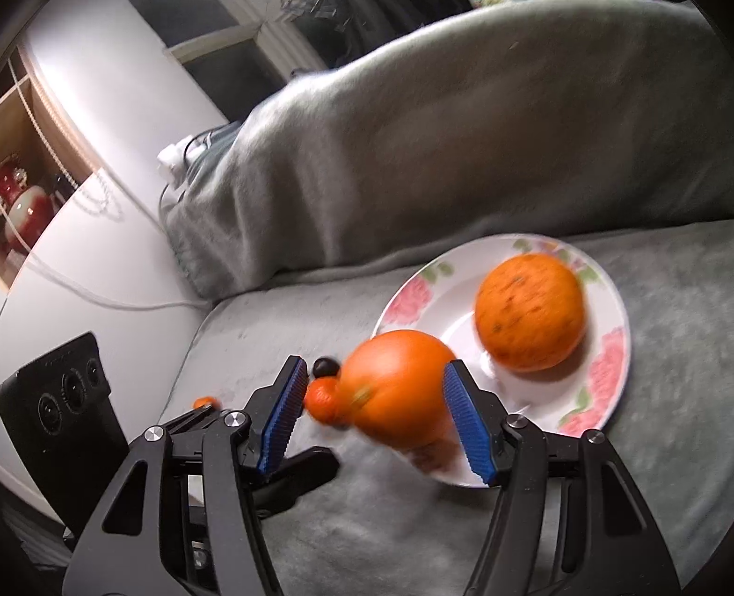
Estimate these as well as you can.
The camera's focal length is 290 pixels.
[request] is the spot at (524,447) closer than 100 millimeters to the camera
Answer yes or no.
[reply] Yes
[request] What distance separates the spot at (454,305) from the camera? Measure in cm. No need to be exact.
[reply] 22
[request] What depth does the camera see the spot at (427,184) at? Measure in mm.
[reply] 215
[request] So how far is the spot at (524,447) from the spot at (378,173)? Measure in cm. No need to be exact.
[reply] 21
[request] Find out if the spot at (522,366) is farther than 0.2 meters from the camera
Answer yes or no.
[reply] No
